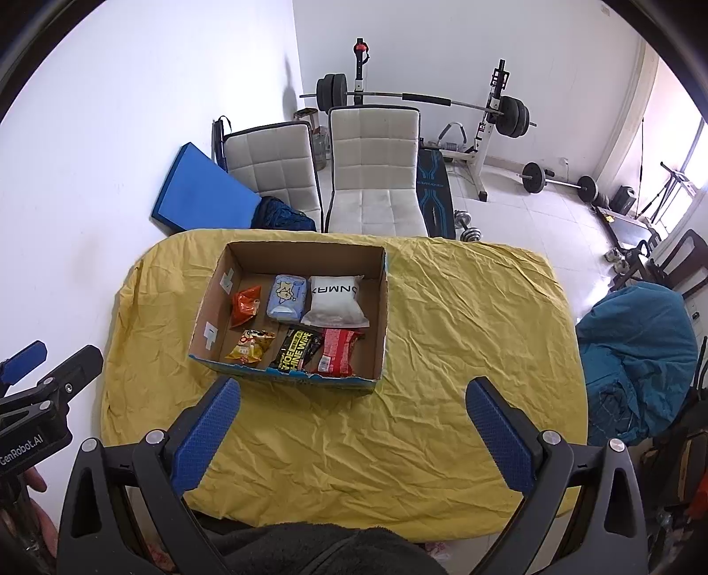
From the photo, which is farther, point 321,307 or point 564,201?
point 564,201

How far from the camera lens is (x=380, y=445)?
42.1 centimetres

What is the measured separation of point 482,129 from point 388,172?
1.139 meters

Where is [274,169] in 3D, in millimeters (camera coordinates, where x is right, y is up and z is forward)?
(-315, 514, 979)

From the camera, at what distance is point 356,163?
3.645 feet

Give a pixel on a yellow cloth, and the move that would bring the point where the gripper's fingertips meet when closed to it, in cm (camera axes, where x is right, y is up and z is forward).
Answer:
[465, 319], offset (23.3, -0.8, 41.0)

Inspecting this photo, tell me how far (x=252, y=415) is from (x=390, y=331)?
12.18 inches

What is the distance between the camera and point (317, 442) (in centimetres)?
42.5

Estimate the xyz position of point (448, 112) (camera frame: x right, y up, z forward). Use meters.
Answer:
(0.708, 1.385, 1.611)

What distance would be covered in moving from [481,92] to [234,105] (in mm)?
1678

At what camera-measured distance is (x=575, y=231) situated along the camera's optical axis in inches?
64.72

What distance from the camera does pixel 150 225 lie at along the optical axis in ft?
2.048

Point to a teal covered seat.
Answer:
(637, 349)

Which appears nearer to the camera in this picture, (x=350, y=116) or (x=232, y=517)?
(x=232, y=517)

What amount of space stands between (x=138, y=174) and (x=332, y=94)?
1313mm

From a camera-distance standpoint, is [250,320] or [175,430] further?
[250,320]

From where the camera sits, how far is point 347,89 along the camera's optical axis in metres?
1.439

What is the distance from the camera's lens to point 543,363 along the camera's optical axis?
1.545ft

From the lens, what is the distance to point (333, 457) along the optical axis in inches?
16.19

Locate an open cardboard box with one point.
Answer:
(380, 319)
